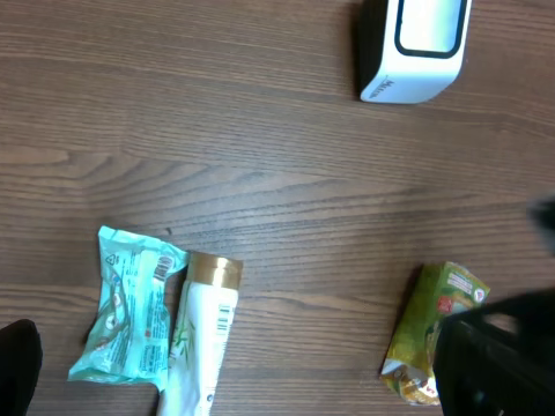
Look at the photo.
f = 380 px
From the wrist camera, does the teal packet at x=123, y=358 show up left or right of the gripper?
Should be left.

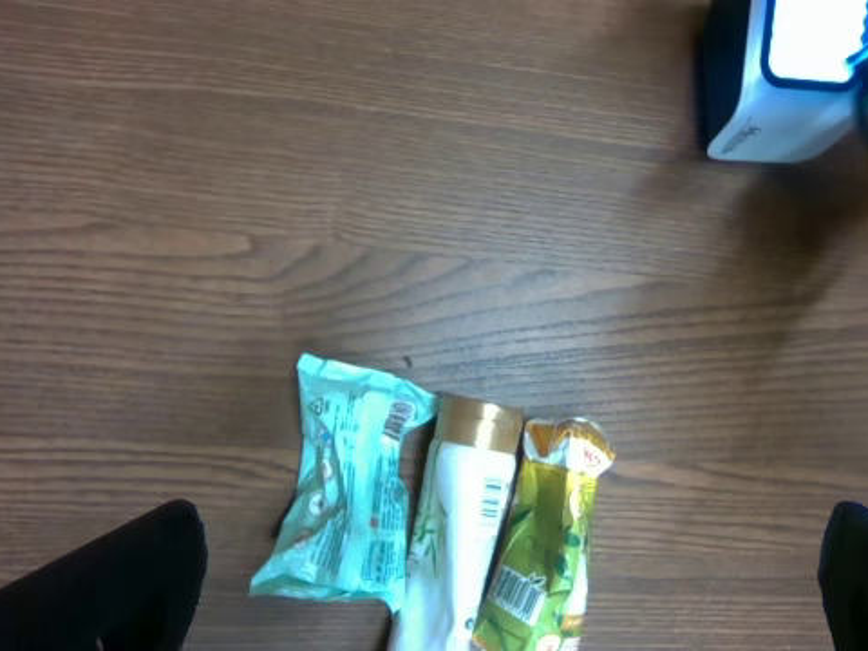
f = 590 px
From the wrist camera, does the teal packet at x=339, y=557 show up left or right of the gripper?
Should be left.

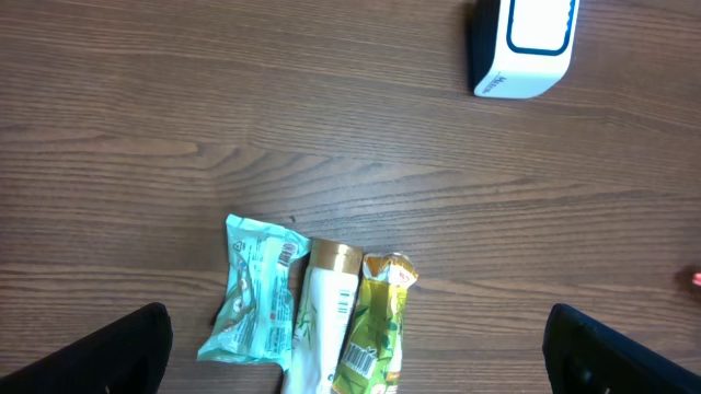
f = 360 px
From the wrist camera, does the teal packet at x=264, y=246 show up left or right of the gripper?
Should be left.

